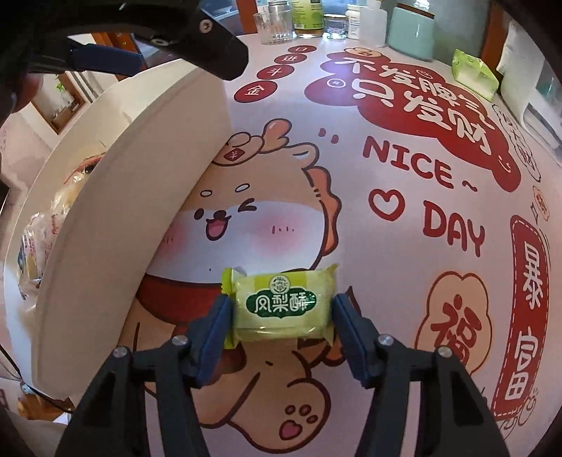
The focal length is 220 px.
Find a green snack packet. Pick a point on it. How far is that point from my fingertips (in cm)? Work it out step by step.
Where the fingertips would meet: at (283, 301), depth ≈ 12.9 cm
Green snack packet: at (276, 305), depth ≈ 10.8 cm
Ahead = object depth - fingertip depth = 10.8 - 12.9 = -2.1 cm
Right of the fingertips ≈ -0.4 cm
Down from the fingertips ≈ -0.4 cm
Distance = √(ahead² + right² + down²) = √((-2.1)² + (-0.4)² + (-0.4)²) = 2.2 cm
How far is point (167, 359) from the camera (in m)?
0.062
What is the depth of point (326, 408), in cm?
9.8
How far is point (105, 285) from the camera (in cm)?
10.3
